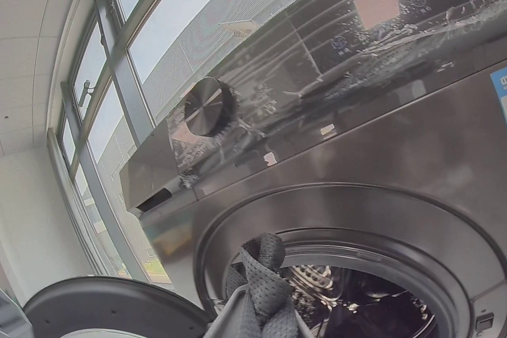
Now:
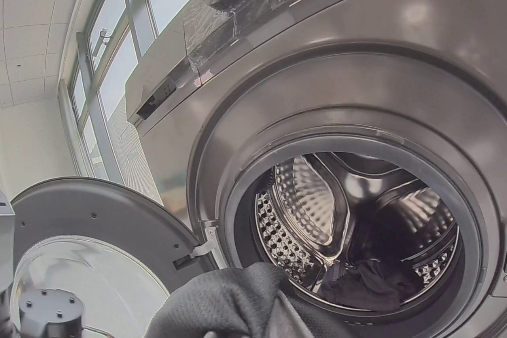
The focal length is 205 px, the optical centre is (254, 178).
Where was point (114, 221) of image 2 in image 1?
[133, 313]
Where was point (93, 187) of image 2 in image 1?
[110, 286]
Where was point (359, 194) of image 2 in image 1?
hidden
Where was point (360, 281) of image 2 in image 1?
[359, 331]
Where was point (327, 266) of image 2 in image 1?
[331, 307]
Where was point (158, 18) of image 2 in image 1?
[140, 69]
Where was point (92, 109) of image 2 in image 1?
[82, 157]
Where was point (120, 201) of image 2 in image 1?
[136, 297]
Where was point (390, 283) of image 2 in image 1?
[386, 330]
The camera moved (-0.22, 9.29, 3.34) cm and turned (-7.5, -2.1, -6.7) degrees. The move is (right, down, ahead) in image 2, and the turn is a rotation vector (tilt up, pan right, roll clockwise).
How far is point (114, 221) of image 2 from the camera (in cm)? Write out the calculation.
Same point in image 1: (133, 313)
Lens distortion: too large to triangulate
Depth by eye ≈ 25.4 cm
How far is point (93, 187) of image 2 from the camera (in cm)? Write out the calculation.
Same point in image 1: (110, 286)
Lens distortion: too large to triangulate
Depth by eye ≈ 24.9 cm
